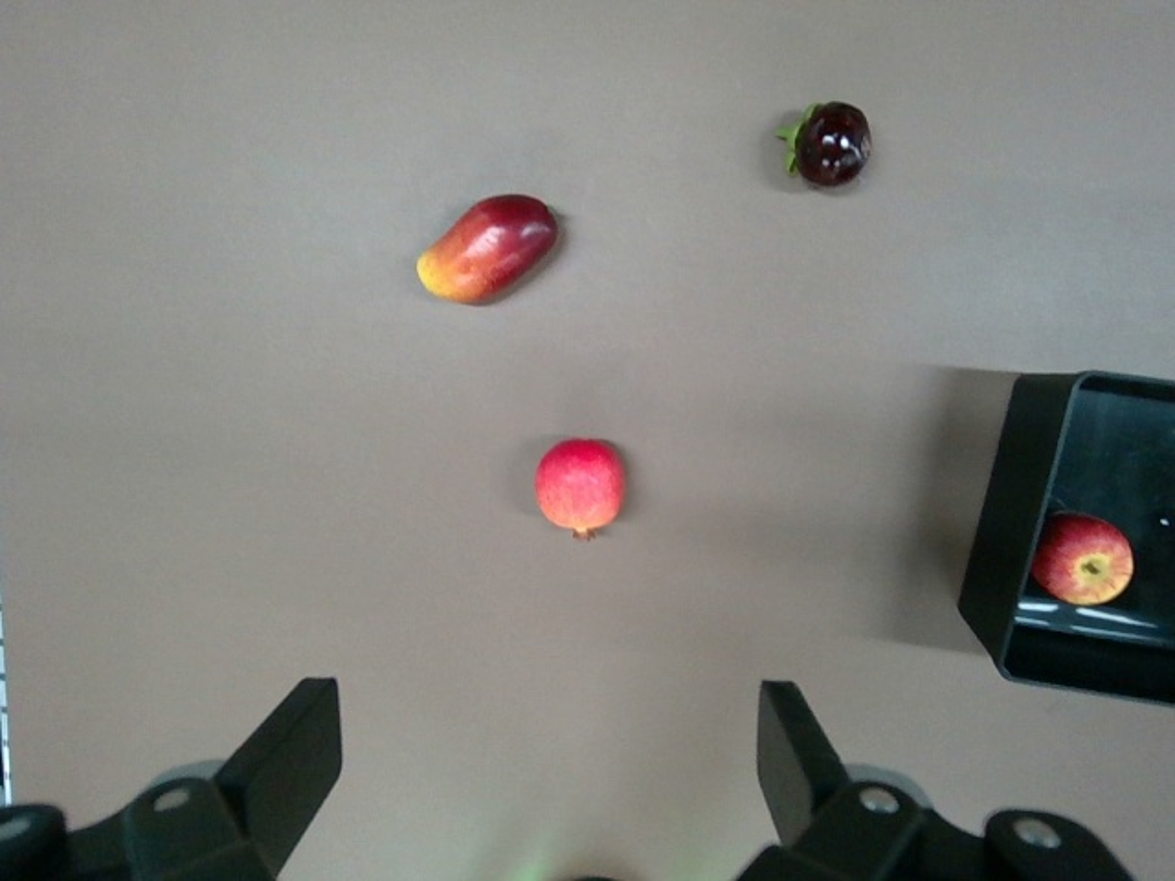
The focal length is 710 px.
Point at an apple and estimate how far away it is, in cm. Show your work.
Position in the image: (1080, 557)
Opposite edges: (1071, 604), (1099, 519)
Span in the image = √((1099 − 1071)² + (604 − 519)²) = 89 px
Physical span ≈ 7.2 cm
Distance from the camera = focal length × physical span ÷ span in the image = 710 × 7.2 ÷ 89 = 57.4 cm
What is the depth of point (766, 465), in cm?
63.2
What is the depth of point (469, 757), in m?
0.72
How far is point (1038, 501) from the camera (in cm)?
52.2
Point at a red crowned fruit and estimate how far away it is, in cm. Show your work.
Position in the image: (579, 487)
Opposite edges: (581, 439), (581, 536)
Span in the image = 536 − 439 = 97 px
Physical span ≈ 8.2 cm
Distance from the camera = focal length × physical span ÷ span in the image = 710 × 8.2 ÷ 97 = 60.0 cm
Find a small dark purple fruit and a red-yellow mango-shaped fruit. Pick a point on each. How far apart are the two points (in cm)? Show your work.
Small dark purple fruit: at (832, 142), depth ≈ 53.1 cm
Red-yellow mango-shaped fruit: at (487, 246), depth ≈ 56.6 cm
Offset across the image ≈ 27.3 cm
Depth offset = 56.6 − 53.1 = 3.5 cm
Distance = √(offset across the image² + depth offset²) = √(27.3² + 3.5²) = 27.5 cm
